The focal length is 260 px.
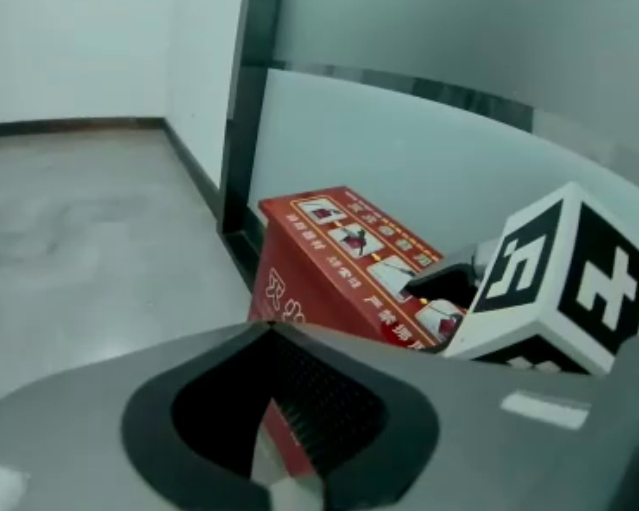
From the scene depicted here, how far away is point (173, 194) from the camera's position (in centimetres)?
145.8

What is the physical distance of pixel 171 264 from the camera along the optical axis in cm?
102.5

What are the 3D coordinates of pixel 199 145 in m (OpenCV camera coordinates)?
(-0.752, -0.680, 1.418)

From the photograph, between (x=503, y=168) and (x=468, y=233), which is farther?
(x=468, y=233)

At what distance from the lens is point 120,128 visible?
2.16 meters

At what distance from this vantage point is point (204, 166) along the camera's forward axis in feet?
4.60

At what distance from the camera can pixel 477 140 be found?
0.37m

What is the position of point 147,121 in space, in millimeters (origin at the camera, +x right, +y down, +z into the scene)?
(-2004, -1521, 2340)

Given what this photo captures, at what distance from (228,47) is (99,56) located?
2.19 m

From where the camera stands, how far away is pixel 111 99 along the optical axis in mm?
1908

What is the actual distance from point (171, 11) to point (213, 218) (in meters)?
2.48

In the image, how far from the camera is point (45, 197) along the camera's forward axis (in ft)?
3.30

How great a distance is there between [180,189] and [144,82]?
6.011ft

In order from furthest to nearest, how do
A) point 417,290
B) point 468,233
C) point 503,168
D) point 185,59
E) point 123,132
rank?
point 123,132
point 185,59
point 468,233
point 503,168
point 417,290

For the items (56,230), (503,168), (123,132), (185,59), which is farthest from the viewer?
(123,132)

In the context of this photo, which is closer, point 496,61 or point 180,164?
point 496,61

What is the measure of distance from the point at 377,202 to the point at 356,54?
13.33 inches

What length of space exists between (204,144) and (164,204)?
44.3cm

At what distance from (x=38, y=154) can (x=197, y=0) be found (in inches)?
73.49

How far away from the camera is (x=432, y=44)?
0.35 meters

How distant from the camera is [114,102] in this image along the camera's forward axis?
1.96 meters

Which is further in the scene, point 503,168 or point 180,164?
point 180,164

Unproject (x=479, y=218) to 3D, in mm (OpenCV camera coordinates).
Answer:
(271, -52, 420)
